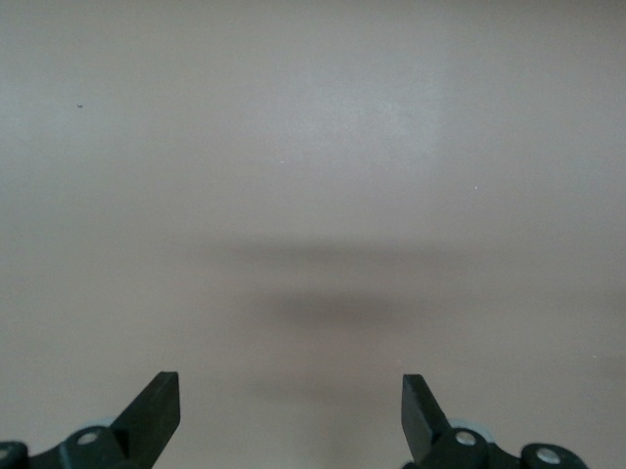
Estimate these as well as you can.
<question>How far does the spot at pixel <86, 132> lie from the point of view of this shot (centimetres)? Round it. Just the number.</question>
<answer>55</answer>
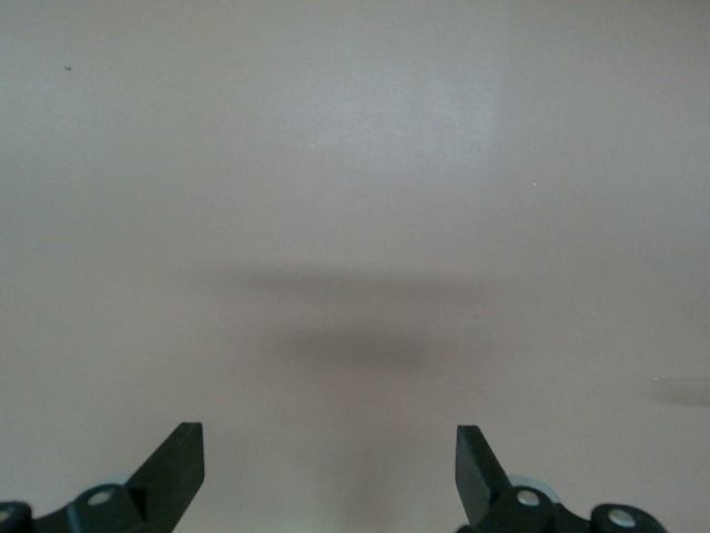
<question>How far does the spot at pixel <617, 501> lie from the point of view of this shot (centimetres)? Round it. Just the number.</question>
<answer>59</answer>
